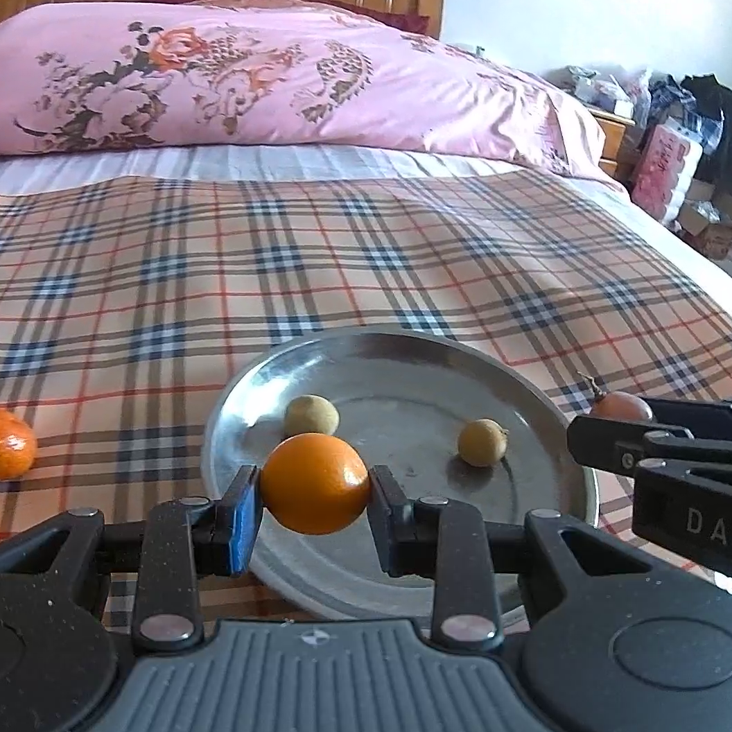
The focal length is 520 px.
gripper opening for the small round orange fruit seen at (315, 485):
30 mm
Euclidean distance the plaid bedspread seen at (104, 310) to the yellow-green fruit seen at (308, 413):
206 mm
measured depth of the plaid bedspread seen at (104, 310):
385 mm
